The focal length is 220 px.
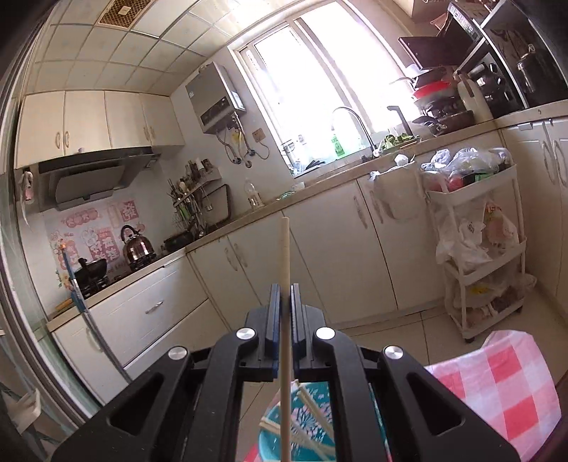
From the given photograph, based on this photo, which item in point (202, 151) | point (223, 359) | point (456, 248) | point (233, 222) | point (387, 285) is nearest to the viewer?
point (223, 359)

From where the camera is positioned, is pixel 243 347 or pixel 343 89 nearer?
pixel 243 347

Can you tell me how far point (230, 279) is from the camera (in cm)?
128.2

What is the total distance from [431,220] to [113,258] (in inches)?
78.00

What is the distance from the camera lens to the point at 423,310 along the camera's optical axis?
904mm

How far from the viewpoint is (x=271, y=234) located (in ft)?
3.553

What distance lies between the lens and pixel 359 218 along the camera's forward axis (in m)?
0.895

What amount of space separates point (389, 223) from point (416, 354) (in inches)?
23.06

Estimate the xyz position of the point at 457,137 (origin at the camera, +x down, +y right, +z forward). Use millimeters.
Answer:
(-405, 693, 608)

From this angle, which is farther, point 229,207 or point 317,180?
point 229,207

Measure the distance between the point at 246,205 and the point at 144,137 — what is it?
1.050 meters

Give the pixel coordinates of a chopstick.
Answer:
[284,270]

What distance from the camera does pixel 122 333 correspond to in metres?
0.794

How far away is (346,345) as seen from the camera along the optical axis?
0.070m

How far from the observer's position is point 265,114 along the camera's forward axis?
4.748 feet

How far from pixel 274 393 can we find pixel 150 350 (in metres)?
0.686

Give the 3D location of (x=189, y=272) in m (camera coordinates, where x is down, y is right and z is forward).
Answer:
(0.226, -0.633, 1.329)

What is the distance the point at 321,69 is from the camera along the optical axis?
125.4cm
